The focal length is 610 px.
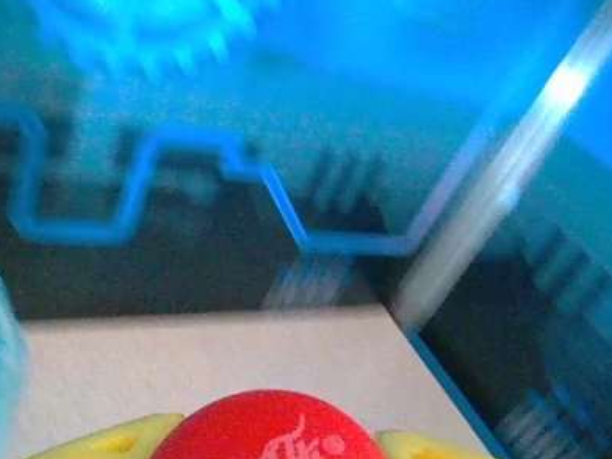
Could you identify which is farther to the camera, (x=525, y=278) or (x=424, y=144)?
(x=525, y=278)

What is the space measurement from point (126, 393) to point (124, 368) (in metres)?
0.038

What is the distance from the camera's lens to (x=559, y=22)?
805 millimetres

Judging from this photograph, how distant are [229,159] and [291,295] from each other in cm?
29.6

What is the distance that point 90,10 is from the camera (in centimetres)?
52.5

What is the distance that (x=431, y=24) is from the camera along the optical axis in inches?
28.02

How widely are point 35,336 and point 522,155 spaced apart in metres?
0.708

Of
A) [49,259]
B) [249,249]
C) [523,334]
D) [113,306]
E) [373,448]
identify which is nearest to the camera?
[373,448]

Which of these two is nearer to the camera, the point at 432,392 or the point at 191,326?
the point at 191,326

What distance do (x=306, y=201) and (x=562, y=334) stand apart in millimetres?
406

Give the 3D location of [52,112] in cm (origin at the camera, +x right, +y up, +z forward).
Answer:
(-24.2, 11.2, 56.7)

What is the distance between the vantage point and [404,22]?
0.694 meters

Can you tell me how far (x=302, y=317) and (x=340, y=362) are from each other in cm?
9.6

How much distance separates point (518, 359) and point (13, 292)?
0.706 metres

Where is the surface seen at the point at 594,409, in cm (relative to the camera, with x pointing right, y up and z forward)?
(38.2, -24.0, 82.6)

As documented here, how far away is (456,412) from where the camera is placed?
3.084ft

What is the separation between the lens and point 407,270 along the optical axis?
102.9 centimetres

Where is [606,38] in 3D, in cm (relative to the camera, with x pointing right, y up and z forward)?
(39.3, 25.0, 82.2)

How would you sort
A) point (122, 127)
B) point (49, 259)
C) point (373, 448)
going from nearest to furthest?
point (373, 448)
point (122, 127)
point (49, 259)

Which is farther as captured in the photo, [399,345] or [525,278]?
[399,345]

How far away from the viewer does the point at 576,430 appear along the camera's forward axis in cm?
84.4

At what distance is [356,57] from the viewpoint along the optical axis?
69.4 cm

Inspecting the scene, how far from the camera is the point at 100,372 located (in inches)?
28.23
